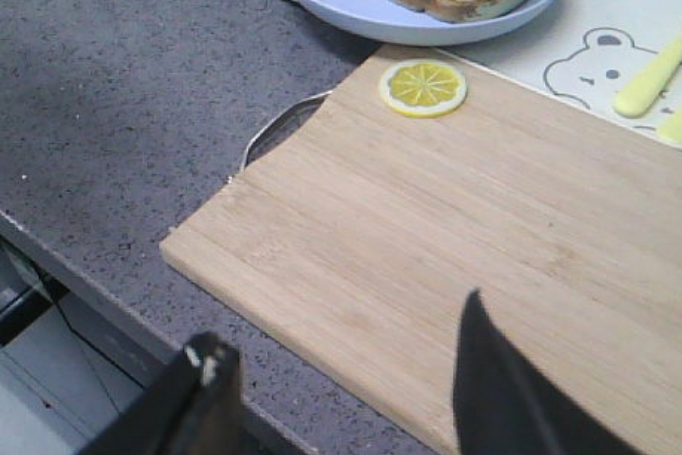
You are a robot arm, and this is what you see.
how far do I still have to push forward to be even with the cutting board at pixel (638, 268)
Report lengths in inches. 9.8in
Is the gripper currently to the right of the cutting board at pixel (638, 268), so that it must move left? nope
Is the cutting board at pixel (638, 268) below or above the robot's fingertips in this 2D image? above
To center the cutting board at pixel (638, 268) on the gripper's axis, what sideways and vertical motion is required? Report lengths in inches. right: 6.2in and down: 4.3in
